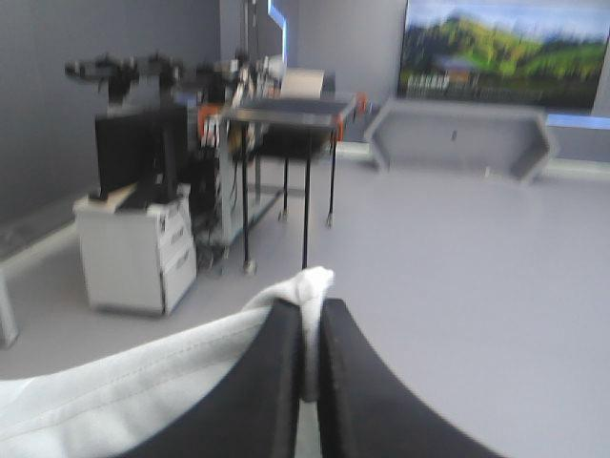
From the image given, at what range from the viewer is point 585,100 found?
11.611 ft

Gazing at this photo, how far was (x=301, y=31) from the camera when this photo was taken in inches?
164.39

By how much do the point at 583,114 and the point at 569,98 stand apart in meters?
0.166

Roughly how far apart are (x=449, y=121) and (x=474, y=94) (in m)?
0.447

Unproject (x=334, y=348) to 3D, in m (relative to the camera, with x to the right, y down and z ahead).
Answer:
(0.006, 0.028, 0.092)

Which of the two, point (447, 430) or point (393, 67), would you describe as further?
point (393, 67)

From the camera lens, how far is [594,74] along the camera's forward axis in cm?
347.7

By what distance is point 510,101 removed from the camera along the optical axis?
145.11 inches

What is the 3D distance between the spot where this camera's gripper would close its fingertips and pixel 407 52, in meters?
4.001

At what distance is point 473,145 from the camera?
3522 mm

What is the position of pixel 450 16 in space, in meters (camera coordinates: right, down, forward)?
(1.129, -1.467, 3.664)

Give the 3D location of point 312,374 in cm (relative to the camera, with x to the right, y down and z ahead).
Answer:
(0.2, 4.0, 11.2)

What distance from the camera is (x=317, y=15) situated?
13.455 ft

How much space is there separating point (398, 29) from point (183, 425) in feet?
13.680

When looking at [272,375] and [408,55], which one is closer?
[272,375]

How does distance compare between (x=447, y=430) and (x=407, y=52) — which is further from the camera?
(x=407, y=52)

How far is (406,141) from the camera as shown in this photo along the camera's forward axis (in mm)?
3595

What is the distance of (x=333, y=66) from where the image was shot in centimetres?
414.3

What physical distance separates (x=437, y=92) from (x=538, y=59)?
0.747m

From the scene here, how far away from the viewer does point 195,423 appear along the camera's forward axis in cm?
6.7

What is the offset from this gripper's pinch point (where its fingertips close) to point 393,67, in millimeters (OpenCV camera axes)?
(744, -1199, 3829)

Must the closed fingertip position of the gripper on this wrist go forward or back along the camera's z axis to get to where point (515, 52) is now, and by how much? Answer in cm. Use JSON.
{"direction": "forward", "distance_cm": 346.9}

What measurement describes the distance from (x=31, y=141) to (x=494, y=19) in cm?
327.9

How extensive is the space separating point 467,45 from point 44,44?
9.614 feet
